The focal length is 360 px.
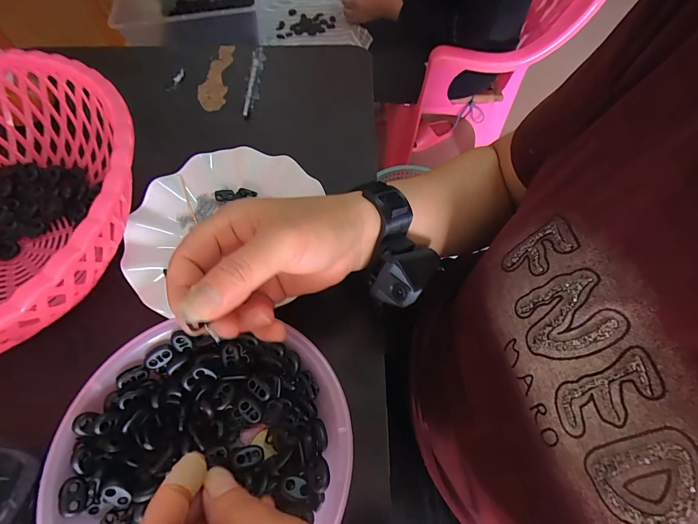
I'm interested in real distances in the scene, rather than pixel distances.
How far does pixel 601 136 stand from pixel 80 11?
87.9 centimetres

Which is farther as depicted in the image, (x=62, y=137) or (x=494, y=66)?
(x=494, y=66)

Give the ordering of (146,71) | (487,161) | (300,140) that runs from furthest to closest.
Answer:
(300,140) → (146,71) → (487,161)

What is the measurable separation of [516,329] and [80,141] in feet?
1.401

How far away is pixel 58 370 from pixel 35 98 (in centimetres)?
44.4

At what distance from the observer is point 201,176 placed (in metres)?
0.364

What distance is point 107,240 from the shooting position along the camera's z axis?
0.899 feet

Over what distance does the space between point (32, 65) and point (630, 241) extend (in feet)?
1.563

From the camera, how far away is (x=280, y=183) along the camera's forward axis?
0.369 metres

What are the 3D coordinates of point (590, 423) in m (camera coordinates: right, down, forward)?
(0.123, 0.082, 0.183)

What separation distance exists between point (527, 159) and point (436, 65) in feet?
2.284

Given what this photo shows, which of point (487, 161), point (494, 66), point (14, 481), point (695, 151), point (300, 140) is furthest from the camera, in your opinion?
point (494, 66)

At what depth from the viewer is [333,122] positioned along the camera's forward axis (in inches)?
20.87

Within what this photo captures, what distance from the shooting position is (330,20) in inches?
35.70

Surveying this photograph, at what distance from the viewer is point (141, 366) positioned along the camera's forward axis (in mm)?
270

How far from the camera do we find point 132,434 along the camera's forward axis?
254mm

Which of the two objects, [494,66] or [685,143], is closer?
[685,143]

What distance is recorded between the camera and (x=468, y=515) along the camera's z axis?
0.300 metres

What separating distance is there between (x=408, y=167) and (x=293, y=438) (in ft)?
2.245

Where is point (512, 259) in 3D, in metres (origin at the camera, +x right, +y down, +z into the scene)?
(0.108, -0.002, 0.239)

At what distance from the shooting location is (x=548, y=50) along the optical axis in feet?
2.781

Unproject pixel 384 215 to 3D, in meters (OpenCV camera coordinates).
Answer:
(0.025, -0.032, 0.254)

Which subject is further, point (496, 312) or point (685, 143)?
point (496, 312)
